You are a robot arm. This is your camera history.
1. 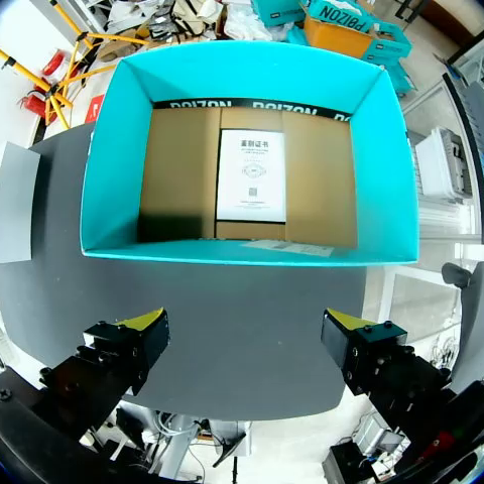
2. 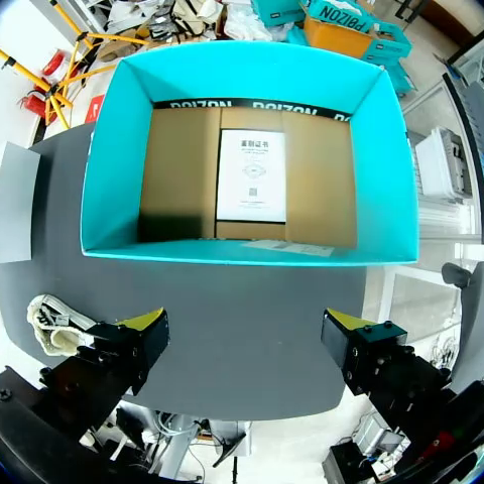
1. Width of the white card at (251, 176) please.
11.2 centimetres
